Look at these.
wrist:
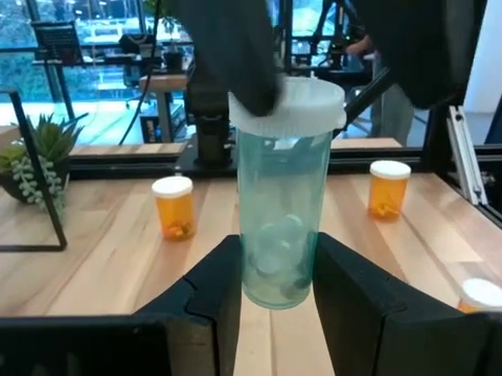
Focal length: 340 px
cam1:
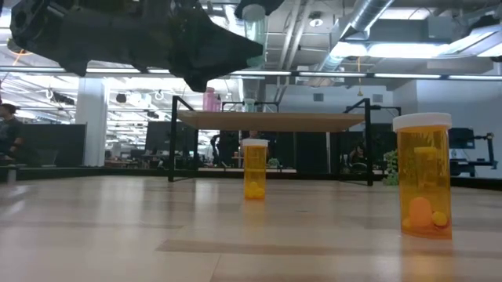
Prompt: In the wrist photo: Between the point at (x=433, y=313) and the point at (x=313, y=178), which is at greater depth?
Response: the point at (x=313, y=178)

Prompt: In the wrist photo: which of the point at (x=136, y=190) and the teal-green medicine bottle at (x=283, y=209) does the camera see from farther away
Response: the point at (x=136, y=190)

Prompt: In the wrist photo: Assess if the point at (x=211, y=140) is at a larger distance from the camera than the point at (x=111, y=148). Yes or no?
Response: no

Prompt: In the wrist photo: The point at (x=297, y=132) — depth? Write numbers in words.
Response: seventy-four millimetres

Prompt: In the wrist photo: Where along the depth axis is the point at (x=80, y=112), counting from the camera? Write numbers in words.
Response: three thousand four hundred eighty-eight millimetres

